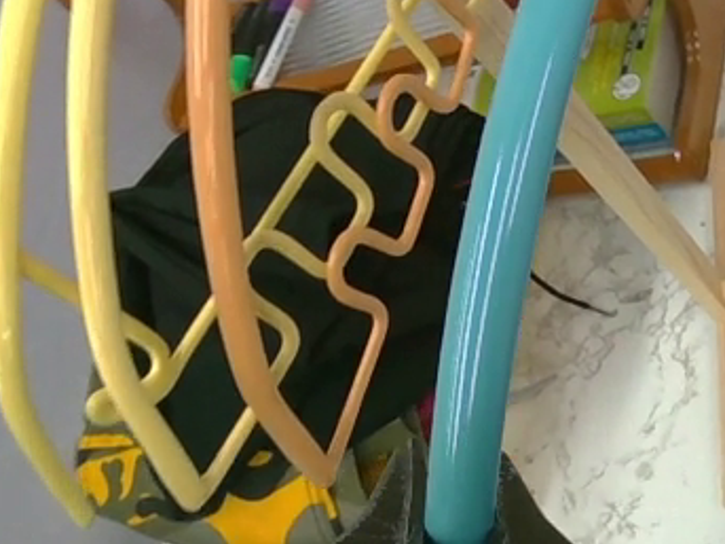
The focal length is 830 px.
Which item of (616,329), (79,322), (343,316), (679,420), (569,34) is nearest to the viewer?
(569,34)

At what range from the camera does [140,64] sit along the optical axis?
89.6 cm

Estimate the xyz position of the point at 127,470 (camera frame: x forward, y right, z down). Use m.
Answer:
(0.576, -0.159, 0.136)

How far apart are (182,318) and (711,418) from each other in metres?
0.355

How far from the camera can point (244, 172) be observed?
0.543m

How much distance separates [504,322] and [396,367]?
39.8 centimetres

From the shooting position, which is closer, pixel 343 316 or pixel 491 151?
pixel 491 151

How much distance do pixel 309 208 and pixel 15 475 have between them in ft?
1.671

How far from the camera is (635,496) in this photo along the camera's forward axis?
538 millimetres

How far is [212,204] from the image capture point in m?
0.199

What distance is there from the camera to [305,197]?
47.9 centimetres

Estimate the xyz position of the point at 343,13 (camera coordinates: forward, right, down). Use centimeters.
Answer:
(79.0, -1.5, -23.4)

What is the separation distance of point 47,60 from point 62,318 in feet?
0.811

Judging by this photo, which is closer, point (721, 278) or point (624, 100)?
point (721, 278)

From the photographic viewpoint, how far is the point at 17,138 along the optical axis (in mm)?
206

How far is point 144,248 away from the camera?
1.838 ft

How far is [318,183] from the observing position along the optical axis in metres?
0.493

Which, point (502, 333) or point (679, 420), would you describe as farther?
point (679, 420)

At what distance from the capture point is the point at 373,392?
1.627 ft

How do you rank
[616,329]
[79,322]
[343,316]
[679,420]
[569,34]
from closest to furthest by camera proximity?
[569,34], [343,316], [679,420], [616,329], [79,322]

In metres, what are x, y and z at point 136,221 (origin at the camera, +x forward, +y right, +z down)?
(0.581, -0.149, -0.032)

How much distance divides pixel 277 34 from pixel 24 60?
60.3cm

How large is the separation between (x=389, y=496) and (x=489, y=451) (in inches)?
0.87
